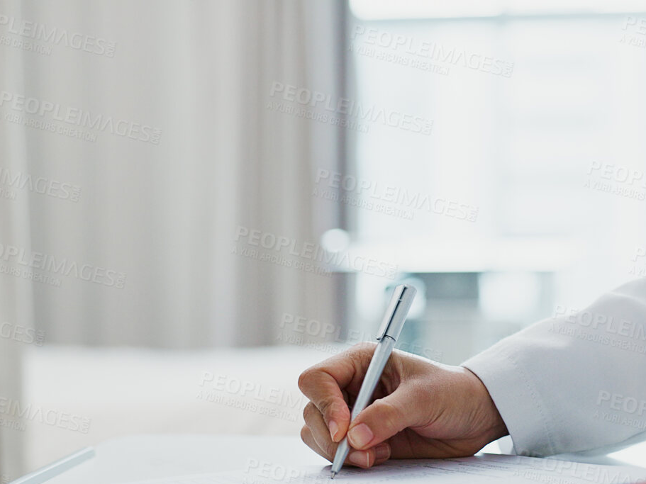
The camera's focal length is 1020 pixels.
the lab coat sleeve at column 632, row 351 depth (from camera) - 26.4 inches.
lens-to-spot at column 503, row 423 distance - 25.8 inches.
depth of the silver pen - 24.0 inches.
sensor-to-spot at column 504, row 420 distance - 25.3 inches.
